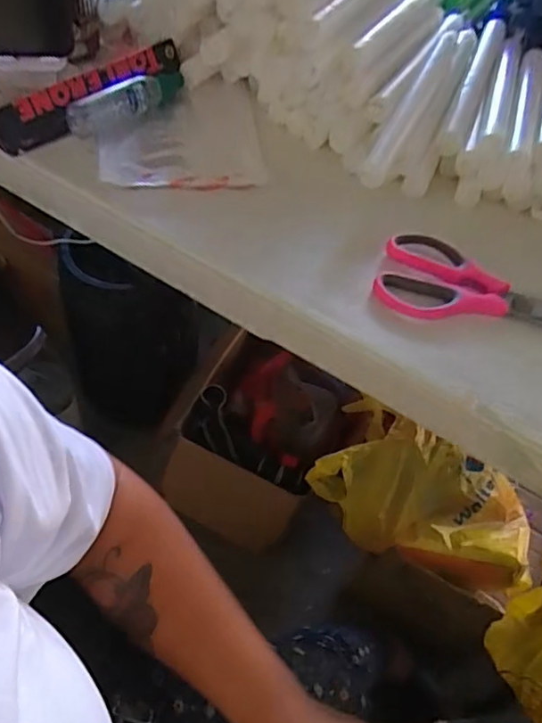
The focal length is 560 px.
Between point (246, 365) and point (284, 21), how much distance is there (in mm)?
610

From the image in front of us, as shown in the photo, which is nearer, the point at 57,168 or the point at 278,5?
the point at 57,168

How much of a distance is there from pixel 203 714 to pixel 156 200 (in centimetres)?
44.9

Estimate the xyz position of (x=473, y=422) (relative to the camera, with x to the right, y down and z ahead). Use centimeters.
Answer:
(14.7, 5.3, 42.8)

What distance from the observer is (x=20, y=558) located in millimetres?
231

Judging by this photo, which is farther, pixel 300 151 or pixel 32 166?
pixel 300 151

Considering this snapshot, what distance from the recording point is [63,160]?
1.809 feet

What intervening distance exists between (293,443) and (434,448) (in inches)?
15.04

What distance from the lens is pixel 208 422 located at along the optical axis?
105.5cm

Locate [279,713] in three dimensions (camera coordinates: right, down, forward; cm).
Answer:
(0.6, 22.6, 31.4)

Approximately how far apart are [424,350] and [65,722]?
0.363 metres

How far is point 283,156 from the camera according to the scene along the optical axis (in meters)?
0.638

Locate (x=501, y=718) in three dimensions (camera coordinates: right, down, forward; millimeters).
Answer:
(303, 474, 670)

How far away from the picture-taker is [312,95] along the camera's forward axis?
2.015ft

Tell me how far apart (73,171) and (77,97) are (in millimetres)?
75

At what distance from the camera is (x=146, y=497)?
0.359m

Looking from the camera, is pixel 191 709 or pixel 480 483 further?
pixel 480 483

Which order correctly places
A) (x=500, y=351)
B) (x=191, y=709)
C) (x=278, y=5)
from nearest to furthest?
(x=191, y=709) → (x=500, y=351) → (x=278, y=5)

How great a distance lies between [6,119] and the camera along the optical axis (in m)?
0.534

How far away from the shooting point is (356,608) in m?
1.048

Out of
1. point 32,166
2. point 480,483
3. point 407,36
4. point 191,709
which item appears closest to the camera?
point 191,709

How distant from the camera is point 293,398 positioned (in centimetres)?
112.7

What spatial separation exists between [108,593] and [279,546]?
79.3cm
